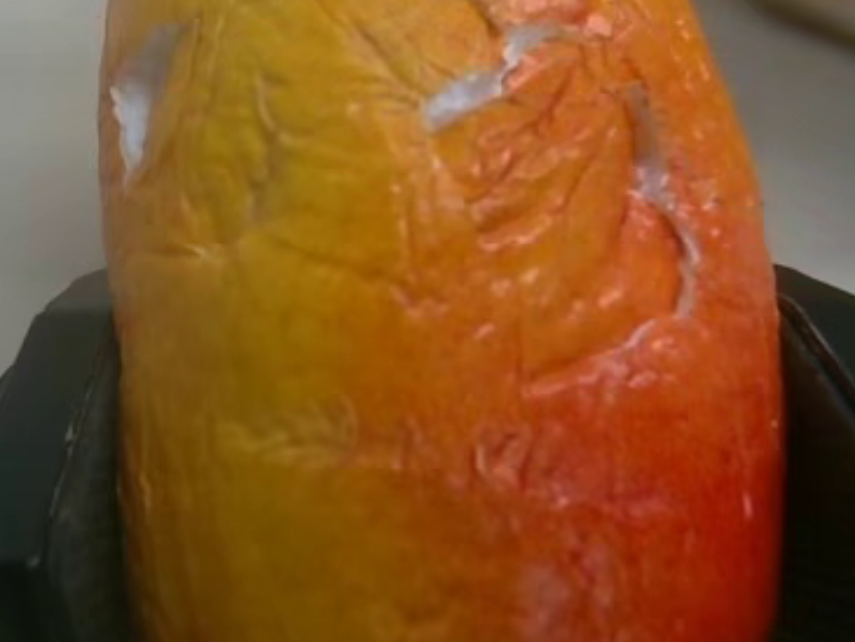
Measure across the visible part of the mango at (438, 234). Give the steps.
Actual span ≈ 4.8 cm
Edge pixels: (109, 256), (761, 213)
Span in the image = √((761 − 109)² + (256 − 213)²) = 653 px
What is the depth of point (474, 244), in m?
0.059
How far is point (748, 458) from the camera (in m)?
0.063
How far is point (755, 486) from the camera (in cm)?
6.3
